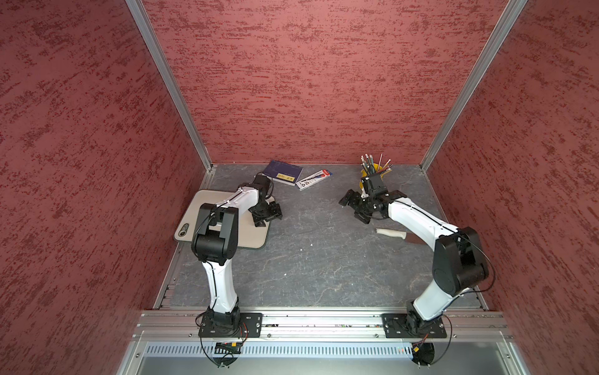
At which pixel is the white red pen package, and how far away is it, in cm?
(319, 176), 116.2 cm
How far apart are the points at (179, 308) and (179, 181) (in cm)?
50.5
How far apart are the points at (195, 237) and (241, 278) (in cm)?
38.9
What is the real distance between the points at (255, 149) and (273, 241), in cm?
51.1
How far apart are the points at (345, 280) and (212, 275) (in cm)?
49.5
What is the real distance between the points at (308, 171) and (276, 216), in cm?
38.6
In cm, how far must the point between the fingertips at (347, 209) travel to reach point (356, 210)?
10.3
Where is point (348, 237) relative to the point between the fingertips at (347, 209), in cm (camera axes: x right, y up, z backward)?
1.1, -12.4, -4.6
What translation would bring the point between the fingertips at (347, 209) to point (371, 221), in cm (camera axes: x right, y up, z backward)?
12.5, -6.5, -9.0
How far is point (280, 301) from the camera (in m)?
0.808
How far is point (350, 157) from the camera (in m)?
1.239
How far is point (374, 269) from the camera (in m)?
0.883
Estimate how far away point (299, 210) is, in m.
1.052
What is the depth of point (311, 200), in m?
1.091
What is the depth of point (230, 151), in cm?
120.9
